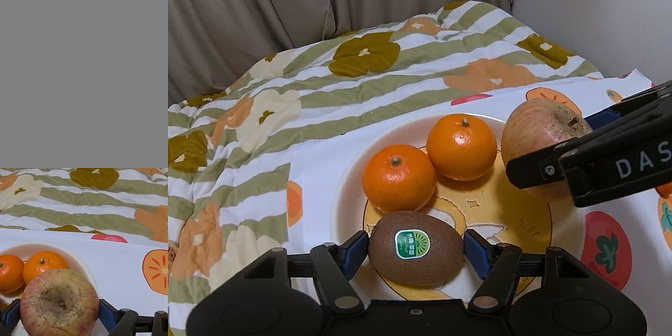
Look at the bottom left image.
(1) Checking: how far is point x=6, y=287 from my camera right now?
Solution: Somewhere near 20.2 centimetres.
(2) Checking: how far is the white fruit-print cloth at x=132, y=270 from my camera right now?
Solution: Somewhere near 24.4 centimetres.
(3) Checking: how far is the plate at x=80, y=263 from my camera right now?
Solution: Somewhere near 21.7 centimetres.
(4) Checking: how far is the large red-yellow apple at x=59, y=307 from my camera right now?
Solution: Somewhere near 11.1 centimetres.
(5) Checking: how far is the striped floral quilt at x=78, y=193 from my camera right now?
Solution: Somewhere near 70.2 centimetres.
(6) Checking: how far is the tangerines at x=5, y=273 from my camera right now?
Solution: Somewhere near 20.0 centimetres.
